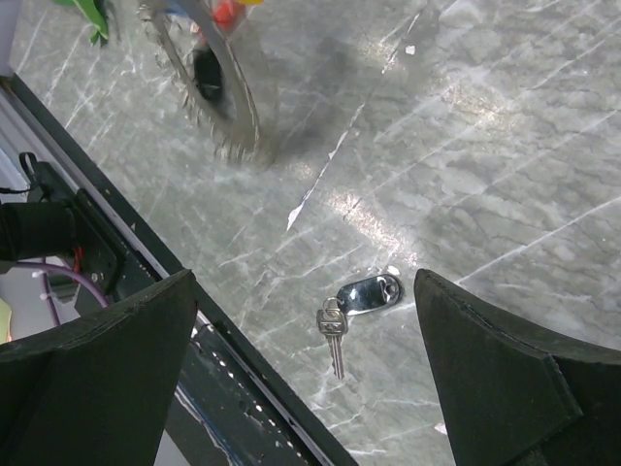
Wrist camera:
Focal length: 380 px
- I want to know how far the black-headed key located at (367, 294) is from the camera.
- 26 centimeters.
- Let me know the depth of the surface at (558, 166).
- 21 centimeters.
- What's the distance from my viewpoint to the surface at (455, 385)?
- 11 centimeters.
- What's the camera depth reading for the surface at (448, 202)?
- 24 centimeters.
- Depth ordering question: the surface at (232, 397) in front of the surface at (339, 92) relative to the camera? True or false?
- False.
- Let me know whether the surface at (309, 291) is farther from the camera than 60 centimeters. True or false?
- False.
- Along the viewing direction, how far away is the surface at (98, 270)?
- 42 centimeters.
